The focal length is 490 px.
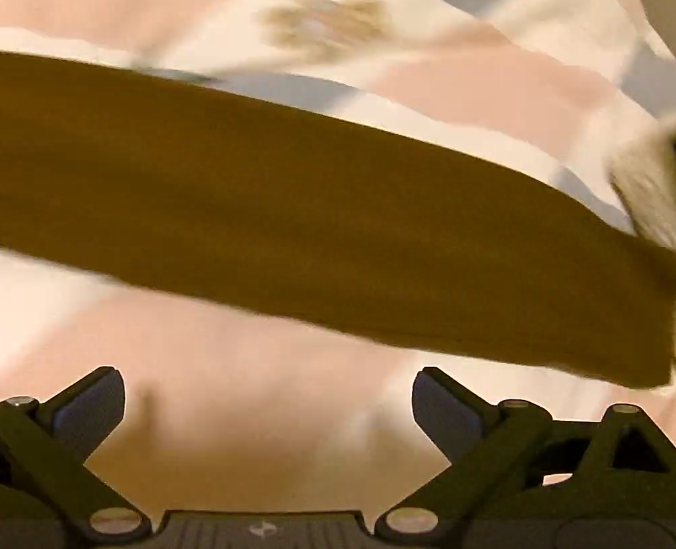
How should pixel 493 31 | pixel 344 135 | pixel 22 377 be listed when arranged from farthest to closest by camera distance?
pixel 493 31 > pixel 344 135 > pixel 22 377

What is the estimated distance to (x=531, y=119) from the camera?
274 mm

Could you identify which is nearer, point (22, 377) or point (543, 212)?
point (22, 377)

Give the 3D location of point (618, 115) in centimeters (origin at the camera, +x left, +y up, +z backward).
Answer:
(-20.3, 10.9, -30.6)

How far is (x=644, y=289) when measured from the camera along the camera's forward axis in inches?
10.24

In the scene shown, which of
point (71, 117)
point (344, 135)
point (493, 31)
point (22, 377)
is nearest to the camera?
point (22, 377)

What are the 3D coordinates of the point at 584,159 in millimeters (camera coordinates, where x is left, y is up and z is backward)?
(-153, 68, -278)

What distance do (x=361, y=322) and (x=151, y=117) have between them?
126 mm

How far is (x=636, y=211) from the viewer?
279 millimetres

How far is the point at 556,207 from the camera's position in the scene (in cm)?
24.7

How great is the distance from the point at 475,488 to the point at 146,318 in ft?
0.480

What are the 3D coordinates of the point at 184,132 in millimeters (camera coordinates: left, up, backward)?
(65, 61, -202)

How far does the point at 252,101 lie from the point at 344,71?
2.42 inches

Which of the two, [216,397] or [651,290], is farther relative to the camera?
[651,290]

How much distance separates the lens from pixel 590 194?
0.270 metres

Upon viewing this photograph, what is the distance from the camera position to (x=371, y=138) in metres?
0.228

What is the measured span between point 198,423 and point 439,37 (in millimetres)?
253

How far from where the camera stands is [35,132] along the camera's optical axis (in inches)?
7.12

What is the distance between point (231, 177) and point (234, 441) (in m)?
0.106

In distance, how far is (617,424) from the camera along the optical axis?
83mm

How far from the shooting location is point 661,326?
0.860 feet

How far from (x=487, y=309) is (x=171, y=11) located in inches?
8.79
